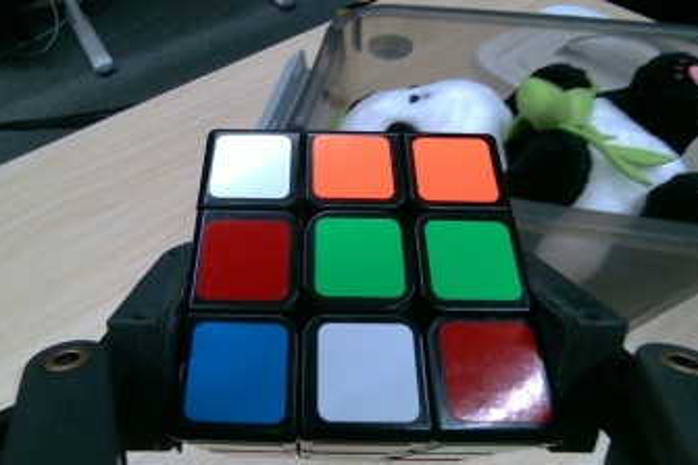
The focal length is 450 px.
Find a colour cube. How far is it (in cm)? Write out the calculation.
Location: (361, 280)
Opposite edges: (190, 292), (530, 298)
Span in the image = √((530 − 190)² + (298 − 292)²) = 340 px
Actual span ≈ 5.9 cm
Depth = focal length × actual span / span in the image = 450 × 5.9 / 340 = 7.8 cm
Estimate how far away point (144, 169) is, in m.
0.400
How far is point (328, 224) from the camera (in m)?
0.086
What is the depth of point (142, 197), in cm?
38.0
